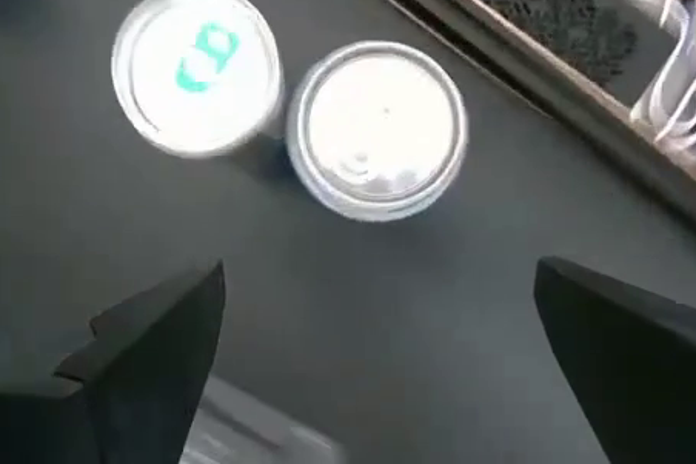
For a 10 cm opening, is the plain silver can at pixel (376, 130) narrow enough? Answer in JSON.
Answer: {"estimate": true}
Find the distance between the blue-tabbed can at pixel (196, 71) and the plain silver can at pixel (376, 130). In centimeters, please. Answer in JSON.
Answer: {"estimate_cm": 6.2}
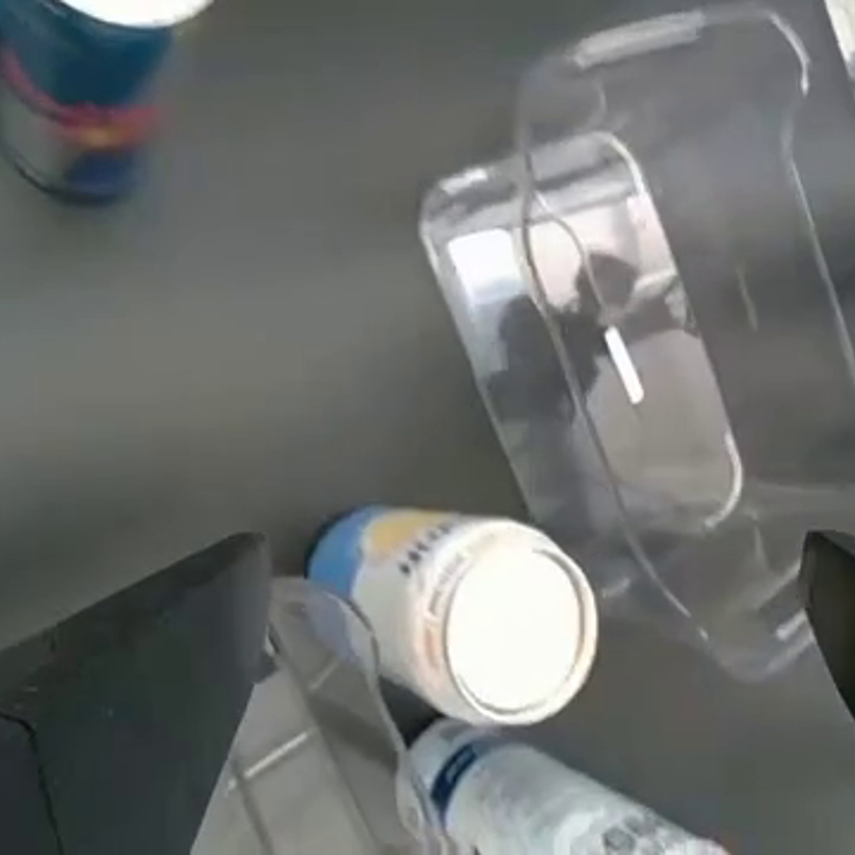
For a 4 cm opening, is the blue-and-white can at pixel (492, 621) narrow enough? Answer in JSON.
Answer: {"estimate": false}
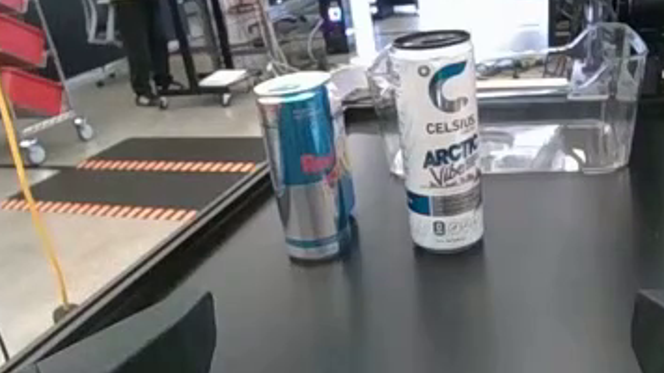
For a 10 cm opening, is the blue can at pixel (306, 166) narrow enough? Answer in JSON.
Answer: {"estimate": true}
